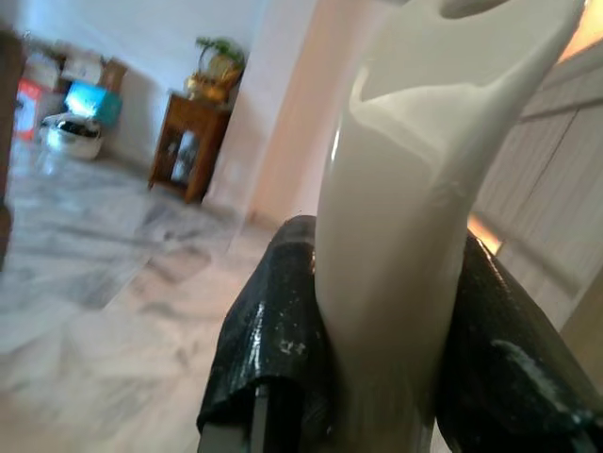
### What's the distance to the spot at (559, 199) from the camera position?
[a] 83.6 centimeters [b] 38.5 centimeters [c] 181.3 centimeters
[a]

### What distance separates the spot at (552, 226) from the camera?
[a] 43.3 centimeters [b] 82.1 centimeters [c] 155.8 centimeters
[b]

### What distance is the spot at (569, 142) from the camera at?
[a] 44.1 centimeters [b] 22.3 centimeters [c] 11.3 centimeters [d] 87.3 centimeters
[d]

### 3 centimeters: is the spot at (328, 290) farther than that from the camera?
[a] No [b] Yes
[b]

